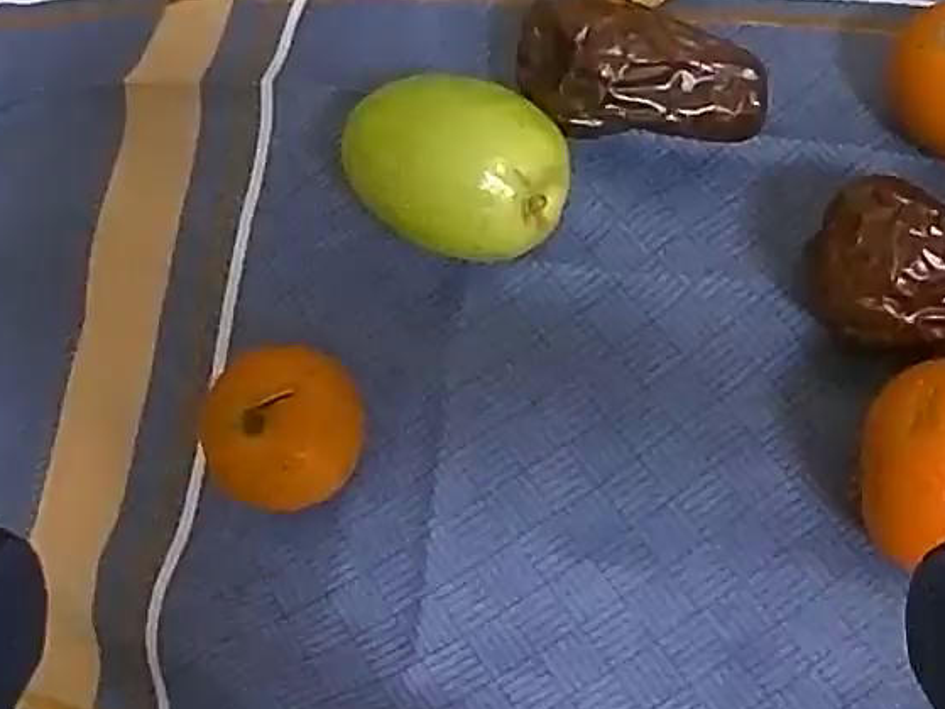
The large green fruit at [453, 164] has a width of 5.0 cm.
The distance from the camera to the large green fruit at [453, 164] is 21.0 cm.
